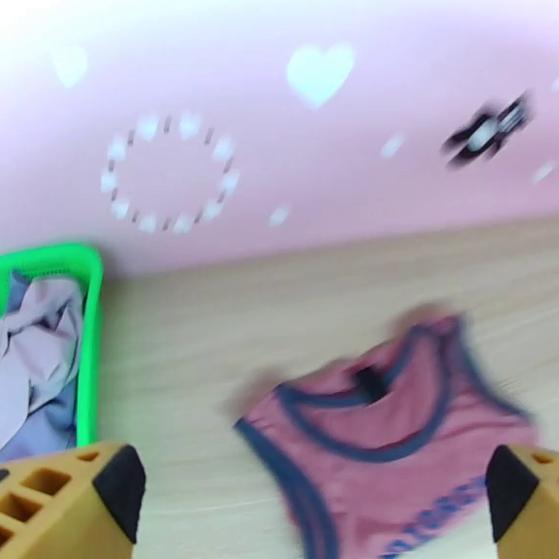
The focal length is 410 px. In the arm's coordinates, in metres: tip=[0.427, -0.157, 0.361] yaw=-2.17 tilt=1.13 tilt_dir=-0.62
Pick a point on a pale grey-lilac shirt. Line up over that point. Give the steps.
Pale grey-lilac shirt: at (35, 357)
Spot straight below the gripper: (293, 521)
Offset right in the image ≈ -0.300 m
Offset up in the image ≈ 0.133 m
Image right, in the arm's axes = (cos(yaw), sin(yaw)) = (cos(-2.17), sin(-2.17)) = (-0.564, -0.826)
Image up, in the arm's axes = (-sin(yaw), cos(yaw)) = (0.826, -0.564)
Move = offset right * image right + offset up * image up = -0.300 * (-0.564, -0.826) + 0.133 * (0.826, -0.564) = (0.279, 0.173) m
New position = tip + move = (0.427, -0.157) + (0.279, 0.173) = (0.706, 0.016) m
Distance to move = sqrt(0.279^2 + 0.173^2) = 0.328 m
Lined up to begin with (within 0.02 m)? 0.328 >= 0.02, so no
